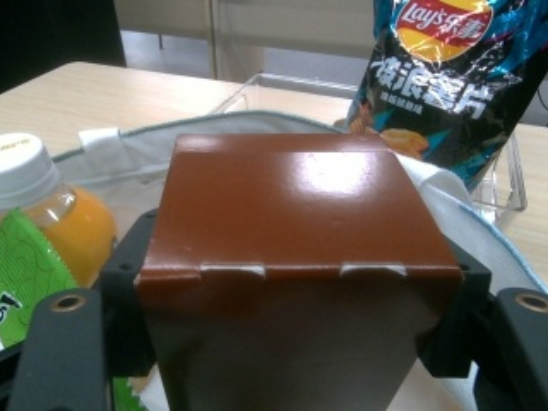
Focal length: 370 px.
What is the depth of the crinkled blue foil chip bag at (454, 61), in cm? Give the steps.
Real span ≈ 12.8 cm
Edges: (375, 23), (531, 98)
Span in the image = √((531 - 375)² + (98 - 23)²) = 173 px
Distance = focal length · real span / span in the image = 370 · 12.8 / 173 = 27.4 cm
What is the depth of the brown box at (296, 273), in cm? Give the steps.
Real span ≈ 5.5 cm
Edges: (141, 273), (459, 273)
Span in the image = 459 - 141 = 318 px
Distance = focal length · real span / span in the image = 370 · 5.5 / 318 = 6.4 cm
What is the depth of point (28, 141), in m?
0.145
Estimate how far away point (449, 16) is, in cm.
26.6
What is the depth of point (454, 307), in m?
0.071
